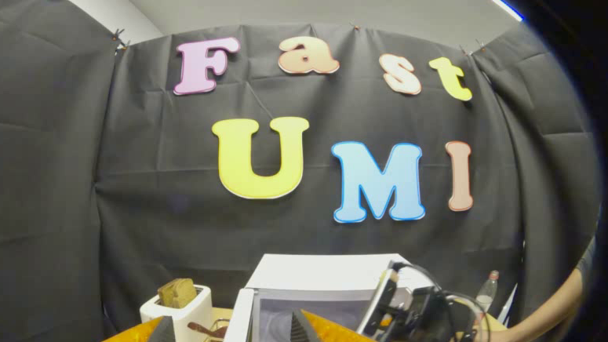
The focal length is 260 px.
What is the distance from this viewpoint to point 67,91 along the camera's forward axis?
0.601 meters

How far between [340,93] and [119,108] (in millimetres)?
934

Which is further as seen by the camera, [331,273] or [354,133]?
[354,133]

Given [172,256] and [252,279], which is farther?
[172,256]

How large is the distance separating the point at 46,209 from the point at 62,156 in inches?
9.12

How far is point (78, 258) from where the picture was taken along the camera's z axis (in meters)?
0.555

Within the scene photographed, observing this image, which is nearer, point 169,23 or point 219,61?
point 219,61

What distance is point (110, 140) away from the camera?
79.8cm

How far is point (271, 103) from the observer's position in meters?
0.959

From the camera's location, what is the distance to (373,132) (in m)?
0.960

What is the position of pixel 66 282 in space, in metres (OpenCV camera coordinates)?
(-0.765, 0.410, 0.466)

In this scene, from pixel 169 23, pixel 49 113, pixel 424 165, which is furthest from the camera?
pixel 169 23

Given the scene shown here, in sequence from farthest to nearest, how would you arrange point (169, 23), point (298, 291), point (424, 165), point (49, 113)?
point (169, 23), point (424, 165), point (49, 113), point (298, 291)

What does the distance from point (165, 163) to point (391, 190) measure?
2.811 feet

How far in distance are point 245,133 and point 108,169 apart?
0.580m

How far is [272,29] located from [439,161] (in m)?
1.018

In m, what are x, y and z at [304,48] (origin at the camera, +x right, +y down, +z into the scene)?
(0.048, -0.647, 1.049)

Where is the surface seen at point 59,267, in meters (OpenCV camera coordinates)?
(-0.771, 0.340, 0.458)

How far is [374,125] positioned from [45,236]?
4.160 feet

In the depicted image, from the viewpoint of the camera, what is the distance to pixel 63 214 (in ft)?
1.761

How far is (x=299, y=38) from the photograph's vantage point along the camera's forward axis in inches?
41.83

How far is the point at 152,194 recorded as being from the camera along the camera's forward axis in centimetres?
79.1

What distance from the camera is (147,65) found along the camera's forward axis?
0.935 meters
